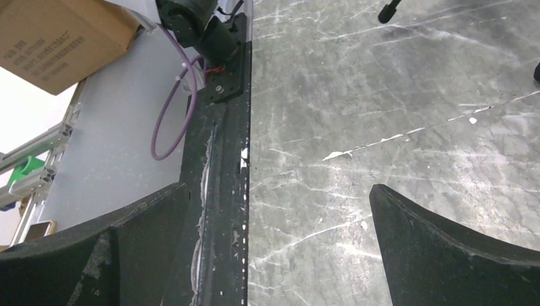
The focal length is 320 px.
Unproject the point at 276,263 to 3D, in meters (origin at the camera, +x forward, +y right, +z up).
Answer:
(0.330, 0.007, -0.114)

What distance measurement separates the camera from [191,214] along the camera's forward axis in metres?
0.423

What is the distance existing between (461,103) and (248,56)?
0.339 m

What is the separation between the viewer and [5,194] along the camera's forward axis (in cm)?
75.1

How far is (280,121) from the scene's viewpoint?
0.422 metres

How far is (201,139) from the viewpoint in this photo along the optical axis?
19.22 inches

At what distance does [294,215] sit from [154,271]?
0.239m

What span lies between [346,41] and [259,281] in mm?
322

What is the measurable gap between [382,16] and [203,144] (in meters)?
0.302

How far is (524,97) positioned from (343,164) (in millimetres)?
178

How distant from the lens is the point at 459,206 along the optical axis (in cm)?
26.1

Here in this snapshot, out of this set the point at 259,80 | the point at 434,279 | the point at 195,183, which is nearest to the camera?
the point at 434,279

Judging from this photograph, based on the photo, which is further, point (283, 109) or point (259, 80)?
point (259, 80)

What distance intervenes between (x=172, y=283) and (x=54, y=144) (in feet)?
1.866

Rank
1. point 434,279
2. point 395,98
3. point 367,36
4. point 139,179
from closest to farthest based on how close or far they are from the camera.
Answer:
point 434,279
point 395,98
point 367,36
point 139,179

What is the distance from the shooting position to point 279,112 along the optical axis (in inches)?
16.97

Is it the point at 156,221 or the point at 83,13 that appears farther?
the point at 83,13

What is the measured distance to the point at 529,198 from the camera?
237 mm

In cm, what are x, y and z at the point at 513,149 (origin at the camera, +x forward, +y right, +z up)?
(25.8, 20.8, 0.3)

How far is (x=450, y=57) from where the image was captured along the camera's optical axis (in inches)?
12.98

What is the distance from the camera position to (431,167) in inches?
11.35

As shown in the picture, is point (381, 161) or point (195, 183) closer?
point (381, 161)

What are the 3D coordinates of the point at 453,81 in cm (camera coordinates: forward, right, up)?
(31.5, 19.0, 7.3)
